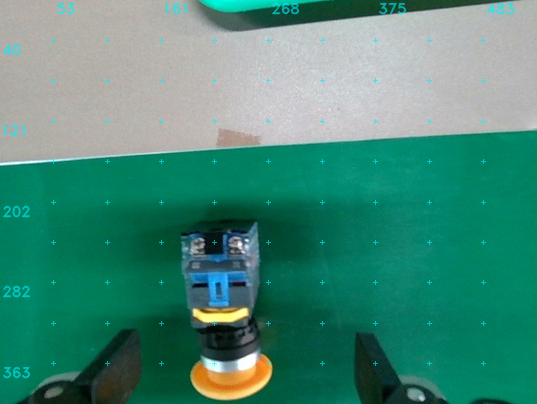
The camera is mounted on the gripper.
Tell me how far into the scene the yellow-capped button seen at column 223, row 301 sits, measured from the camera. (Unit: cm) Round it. 15
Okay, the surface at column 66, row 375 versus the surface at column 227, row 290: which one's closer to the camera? surface at column 227, row 290
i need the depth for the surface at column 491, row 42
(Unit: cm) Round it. 23
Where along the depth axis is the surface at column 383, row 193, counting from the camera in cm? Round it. 18
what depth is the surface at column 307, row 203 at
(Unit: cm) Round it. 18
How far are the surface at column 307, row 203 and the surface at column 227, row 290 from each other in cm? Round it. 6
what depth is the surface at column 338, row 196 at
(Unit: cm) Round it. 18
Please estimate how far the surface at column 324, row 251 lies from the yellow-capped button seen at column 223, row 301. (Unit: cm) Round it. 6
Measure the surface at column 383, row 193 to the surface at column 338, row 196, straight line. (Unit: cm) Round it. 2
